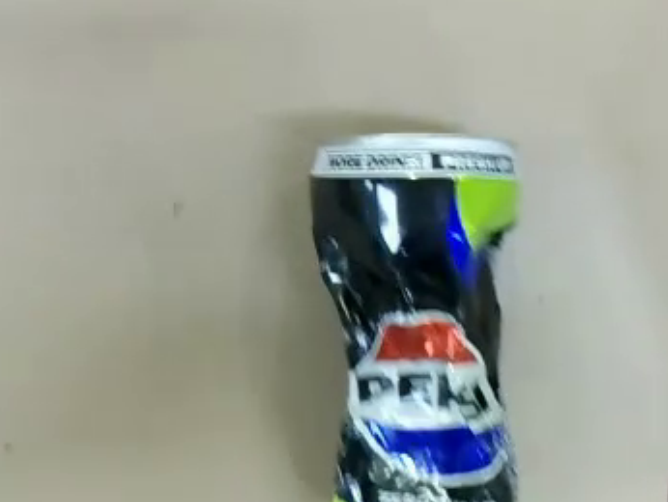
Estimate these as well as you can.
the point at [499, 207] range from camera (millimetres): 175
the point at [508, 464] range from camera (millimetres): 186
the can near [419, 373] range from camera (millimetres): 174
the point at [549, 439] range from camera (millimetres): 231
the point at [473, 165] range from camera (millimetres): 168
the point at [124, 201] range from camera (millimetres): 206
